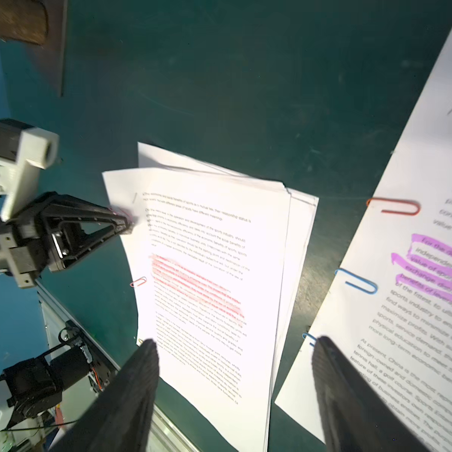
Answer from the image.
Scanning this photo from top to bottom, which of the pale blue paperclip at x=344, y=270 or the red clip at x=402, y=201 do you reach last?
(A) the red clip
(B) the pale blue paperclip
(B)
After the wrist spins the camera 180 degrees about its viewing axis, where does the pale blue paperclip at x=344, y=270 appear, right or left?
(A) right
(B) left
(B)
